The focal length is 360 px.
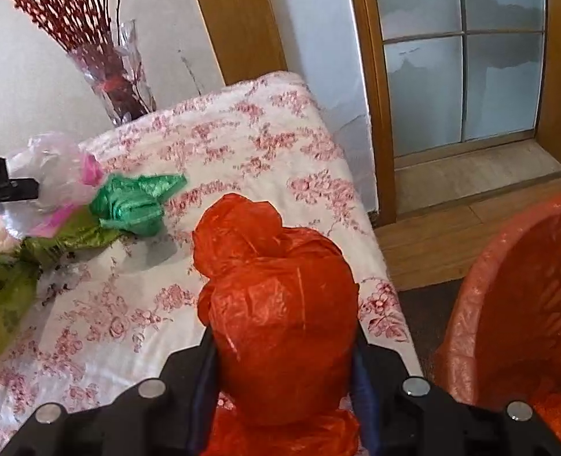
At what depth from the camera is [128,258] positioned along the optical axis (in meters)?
0.256

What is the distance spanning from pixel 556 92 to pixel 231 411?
1732mm

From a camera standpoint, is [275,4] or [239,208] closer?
[239,208]

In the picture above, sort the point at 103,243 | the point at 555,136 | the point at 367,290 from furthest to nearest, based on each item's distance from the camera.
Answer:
the point at 555,136
the point at 103,243
the point at 367,290

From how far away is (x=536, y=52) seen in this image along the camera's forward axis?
3.669 ft

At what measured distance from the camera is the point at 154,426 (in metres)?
0.067

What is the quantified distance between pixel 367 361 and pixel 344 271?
0.030m

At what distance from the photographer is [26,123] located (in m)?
0.830

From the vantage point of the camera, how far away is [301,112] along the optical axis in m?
0.368

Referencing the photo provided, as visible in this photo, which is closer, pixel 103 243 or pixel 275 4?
pixel 103 243

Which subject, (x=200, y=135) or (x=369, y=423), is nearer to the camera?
(x=369, y=423)

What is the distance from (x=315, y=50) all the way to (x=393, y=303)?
2.702ft

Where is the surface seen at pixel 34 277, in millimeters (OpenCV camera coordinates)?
(-195, 38, 231)

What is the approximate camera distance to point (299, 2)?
744 mm

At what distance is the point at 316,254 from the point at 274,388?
0.046m

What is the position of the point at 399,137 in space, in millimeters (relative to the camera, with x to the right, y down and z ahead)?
(491, -376, 1388)

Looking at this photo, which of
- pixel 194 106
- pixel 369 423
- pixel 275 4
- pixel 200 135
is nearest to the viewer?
pixel 369 423

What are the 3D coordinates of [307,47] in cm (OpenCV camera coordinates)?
(6.8, -46.2, 82.8)

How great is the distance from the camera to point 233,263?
0.122 metres

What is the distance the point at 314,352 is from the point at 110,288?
0.634 ft

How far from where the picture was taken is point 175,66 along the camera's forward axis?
0.816 meters

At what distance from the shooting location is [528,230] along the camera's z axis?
0.196 metres

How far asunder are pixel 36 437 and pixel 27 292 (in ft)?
0.700
